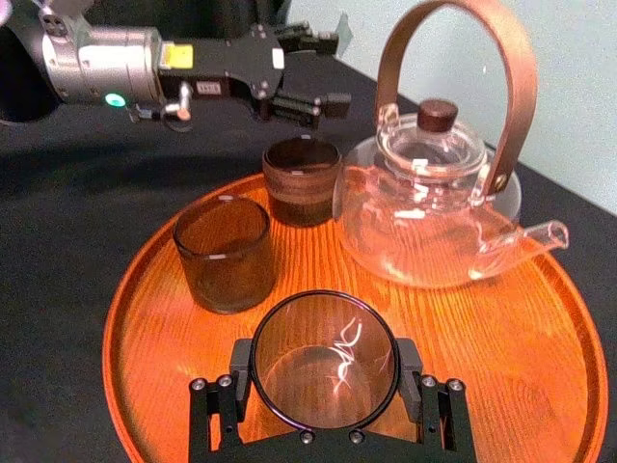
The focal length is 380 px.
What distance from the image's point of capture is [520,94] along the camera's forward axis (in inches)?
7.90

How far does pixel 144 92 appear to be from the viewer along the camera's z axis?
11.88 inches

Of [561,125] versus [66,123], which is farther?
[66,123]

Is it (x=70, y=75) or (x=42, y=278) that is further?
(x=42, y=278)

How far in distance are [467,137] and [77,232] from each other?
1.153 ft

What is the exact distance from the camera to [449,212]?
0.823ft

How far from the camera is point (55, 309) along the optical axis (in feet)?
0.951

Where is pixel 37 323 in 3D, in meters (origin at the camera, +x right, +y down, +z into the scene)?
(-0.204, 0.064, 0.280)

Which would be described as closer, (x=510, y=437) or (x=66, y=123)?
(x=510, y=437)

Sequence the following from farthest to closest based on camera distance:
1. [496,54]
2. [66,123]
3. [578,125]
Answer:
[66,123] → [496,54] → [578,125]

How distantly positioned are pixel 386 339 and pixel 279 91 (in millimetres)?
215

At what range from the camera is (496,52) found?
1.444ft

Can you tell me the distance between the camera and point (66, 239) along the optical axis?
1.155ft

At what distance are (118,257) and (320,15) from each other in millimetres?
696

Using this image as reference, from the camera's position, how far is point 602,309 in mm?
276

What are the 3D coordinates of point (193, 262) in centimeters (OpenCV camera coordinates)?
(-7.8, 1.7, 25.2)

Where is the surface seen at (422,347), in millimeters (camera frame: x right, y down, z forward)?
(75, 74, 254)

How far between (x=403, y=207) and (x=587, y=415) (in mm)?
160

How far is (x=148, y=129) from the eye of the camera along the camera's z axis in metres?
0.529

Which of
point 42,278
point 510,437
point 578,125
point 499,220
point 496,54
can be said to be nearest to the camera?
point 510,437

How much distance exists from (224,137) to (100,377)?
34.4cm

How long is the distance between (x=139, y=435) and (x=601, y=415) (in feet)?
0.840

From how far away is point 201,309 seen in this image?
0.284m
